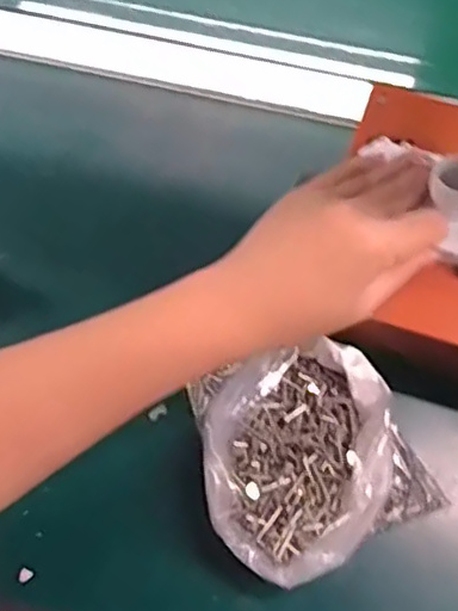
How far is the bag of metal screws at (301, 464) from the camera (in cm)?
37.6
